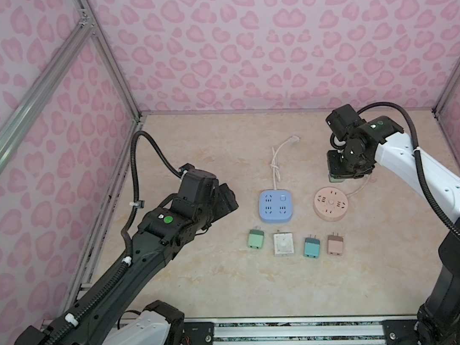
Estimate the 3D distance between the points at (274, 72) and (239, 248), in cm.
60.4
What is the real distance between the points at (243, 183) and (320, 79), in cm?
46.8
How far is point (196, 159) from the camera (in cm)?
109.2
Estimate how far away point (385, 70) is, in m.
1.128
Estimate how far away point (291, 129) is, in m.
1.179
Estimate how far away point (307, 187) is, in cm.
101.8
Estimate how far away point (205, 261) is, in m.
0.874
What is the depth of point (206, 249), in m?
0.893
